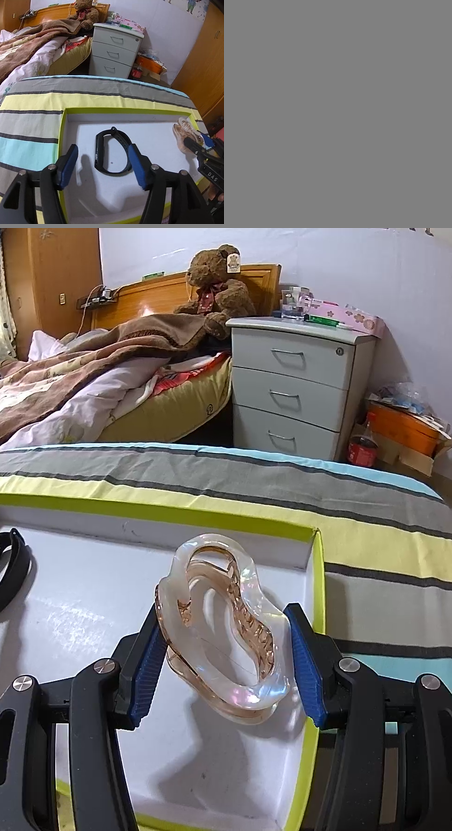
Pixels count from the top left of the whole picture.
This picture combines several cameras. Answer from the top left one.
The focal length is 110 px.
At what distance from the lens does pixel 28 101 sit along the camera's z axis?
0.159 meters

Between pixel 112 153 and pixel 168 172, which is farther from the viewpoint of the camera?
pixel 112 153

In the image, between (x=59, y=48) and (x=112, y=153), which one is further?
(x=59, y=48)

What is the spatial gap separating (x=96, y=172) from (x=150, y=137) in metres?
0.110

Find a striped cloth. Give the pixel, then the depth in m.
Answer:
(23,146), 0.111 m

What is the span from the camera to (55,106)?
0.554 ft

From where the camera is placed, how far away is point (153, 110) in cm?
17.7

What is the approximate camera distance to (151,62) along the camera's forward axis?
978 mm

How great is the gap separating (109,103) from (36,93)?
154 mm

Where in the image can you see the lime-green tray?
[121, 110]

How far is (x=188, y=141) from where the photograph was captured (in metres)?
0.152

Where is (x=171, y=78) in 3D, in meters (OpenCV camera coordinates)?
(0.817, -0.461, 1.243)

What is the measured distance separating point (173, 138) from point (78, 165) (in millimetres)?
186

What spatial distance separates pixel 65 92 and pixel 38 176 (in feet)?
0.545

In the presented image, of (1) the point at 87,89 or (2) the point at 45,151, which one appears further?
(1) the point at 87,89

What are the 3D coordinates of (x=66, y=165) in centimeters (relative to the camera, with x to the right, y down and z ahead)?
(-3.7, 4.4, 7.3)

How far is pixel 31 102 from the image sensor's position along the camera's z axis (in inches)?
6.33

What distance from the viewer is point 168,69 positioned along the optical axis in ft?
3.824

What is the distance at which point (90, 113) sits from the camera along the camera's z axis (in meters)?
0.150

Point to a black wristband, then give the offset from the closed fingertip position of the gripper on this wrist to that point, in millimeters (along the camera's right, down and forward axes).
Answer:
(98, 152), offset (-5, 6, -6)
